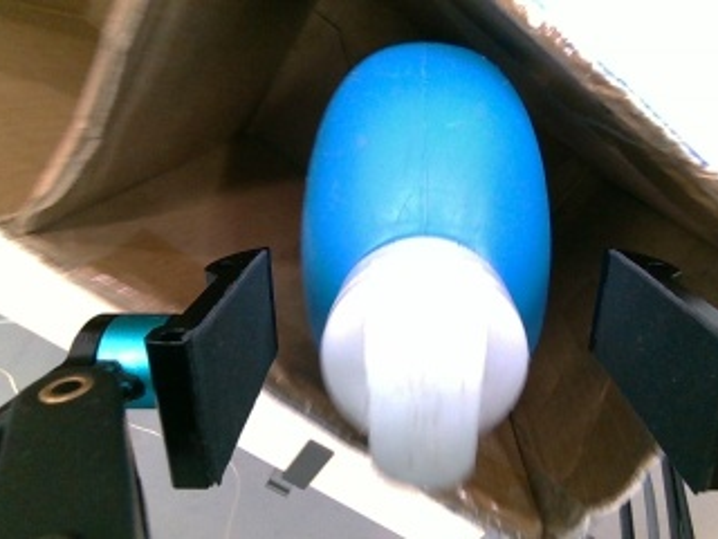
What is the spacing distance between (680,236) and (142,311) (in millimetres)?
151

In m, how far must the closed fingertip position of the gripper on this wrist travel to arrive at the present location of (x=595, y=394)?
0.07

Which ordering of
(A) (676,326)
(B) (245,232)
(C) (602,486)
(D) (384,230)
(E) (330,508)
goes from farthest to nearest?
1. (E) (330,508)
2. (B) (245,232)
3. (C) (602,486)
4. (D) (384,230)
5. (A) (676,326)

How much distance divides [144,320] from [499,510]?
10.0 cm

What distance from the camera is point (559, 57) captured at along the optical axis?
0.272ft

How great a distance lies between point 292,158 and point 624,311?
19.7cm

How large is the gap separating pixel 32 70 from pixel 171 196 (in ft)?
0.23

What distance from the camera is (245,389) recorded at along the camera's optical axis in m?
0.09

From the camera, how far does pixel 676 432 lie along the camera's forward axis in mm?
74

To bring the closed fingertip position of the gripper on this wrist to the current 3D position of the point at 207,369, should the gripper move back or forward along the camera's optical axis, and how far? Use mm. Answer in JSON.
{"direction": "back", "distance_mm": 41}

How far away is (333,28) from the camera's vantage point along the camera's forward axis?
0.23 metres

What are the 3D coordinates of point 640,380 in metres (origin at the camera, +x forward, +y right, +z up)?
(0.085, 0.051, -0.020)

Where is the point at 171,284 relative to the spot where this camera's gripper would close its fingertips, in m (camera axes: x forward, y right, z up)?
(0.009, -0.063, 0.004)

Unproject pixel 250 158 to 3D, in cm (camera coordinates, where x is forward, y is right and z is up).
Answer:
(22.4, -4.9, 5.0)

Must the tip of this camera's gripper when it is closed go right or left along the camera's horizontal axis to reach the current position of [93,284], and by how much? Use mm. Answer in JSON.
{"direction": "left", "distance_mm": 75}

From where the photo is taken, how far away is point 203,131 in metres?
0.18

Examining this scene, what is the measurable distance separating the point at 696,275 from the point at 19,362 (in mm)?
402

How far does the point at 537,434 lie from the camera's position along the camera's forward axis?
157 mm

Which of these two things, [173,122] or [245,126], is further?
[245,126]

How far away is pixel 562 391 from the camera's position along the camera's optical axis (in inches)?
6.22

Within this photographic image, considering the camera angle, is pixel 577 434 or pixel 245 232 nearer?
pixel 577 434

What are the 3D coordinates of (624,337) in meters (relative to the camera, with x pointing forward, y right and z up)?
(0.090, 0.051, -0.013)

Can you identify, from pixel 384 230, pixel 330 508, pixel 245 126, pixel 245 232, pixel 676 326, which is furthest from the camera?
pixel 330 508

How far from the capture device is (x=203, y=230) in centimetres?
15.0

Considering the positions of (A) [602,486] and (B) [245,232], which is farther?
(B) [245,232]

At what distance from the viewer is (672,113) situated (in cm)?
22.8
